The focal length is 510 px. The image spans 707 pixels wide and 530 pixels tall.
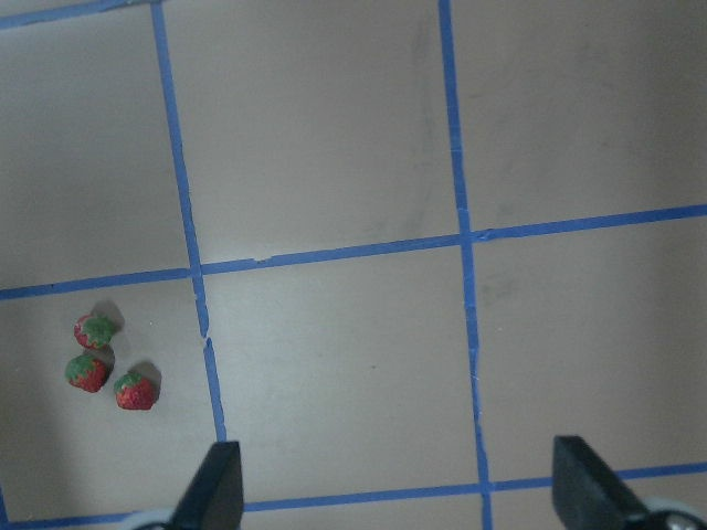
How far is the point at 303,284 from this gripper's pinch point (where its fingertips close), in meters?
0.309

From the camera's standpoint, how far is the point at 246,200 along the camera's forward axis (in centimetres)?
45.2

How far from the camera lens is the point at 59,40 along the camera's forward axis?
17.29 inches

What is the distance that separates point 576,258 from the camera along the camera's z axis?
446 millimetres

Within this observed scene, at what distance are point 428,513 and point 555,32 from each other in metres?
0.444

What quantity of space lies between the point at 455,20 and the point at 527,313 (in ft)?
0.841

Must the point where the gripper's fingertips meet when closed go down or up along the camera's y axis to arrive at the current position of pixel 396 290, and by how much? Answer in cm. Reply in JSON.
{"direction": "up", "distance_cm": 3.6}

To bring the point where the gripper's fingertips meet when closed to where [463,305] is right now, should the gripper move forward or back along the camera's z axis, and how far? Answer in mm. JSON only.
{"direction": "forward", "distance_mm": 297}

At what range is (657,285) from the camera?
17.57 inches

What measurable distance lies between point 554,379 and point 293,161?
0.303 meters

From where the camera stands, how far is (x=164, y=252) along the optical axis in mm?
462

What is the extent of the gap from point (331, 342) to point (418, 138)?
0.644ft

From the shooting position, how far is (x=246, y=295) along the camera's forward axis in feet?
1.525

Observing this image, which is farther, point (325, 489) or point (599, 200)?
point (325, 489)

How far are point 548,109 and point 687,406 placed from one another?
294 mm

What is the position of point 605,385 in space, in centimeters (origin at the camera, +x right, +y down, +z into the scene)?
(22.6, 10.7, 46.2)

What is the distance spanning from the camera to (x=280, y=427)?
0.482 meters

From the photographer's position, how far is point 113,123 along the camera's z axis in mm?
447

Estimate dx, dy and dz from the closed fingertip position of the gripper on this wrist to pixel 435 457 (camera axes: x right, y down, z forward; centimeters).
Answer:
(6.3, 12.1, 31.9)

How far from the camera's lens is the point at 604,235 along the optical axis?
442mm

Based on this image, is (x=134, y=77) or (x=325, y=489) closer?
(x=134, y=77)

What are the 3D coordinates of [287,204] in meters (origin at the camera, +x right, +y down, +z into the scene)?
(-0.059, -0.055, 0.451)

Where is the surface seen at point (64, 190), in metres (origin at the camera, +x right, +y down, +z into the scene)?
(-0.260, -0.068, 0.458)

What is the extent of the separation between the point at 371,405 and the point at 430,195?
0.199 metres
